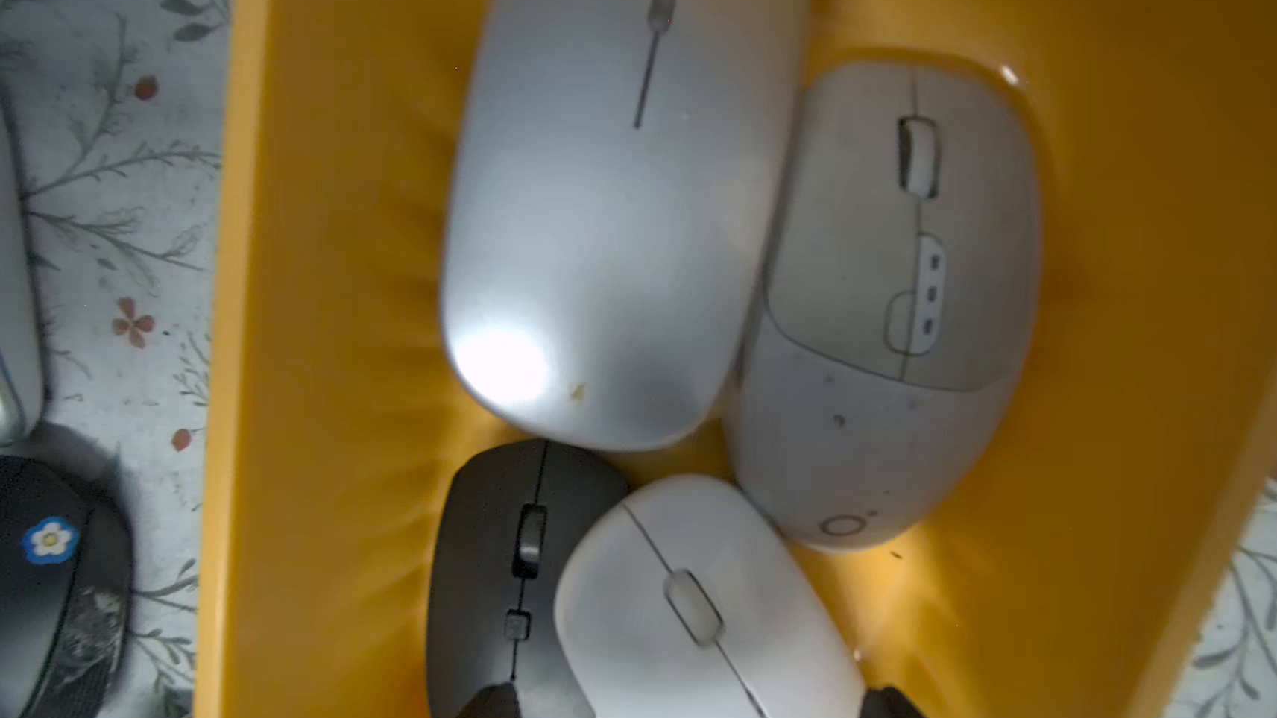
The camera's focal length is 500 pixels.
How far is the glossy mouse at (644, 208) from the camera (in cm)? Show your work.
Actual span ≈ 5.6 cm
Opposite edges: (454, 173), (769, 232)
Span in pixels = √((769 − 454)² + (232 − 173)²) = 320 px
Depth = focal length × actual span / span in pixels = 500 × 5.6 / 320 = 8.8 cm
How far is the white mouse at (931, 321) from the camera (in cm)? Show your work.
Actual span ≈ 5.9 cm
Opposite edges: (766, 281), (1028, 345)
Span in pixels = √((1028 − 766)² + (345 − 281)²) = 270 px
Depth = focal length × actual span / span in pixels = 500 × 5.9 / 270 = 10.9 cm
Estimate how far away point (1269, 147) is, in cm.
7.7
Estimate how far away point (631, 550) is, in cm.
11.9
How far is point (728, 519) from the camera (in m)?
0.125
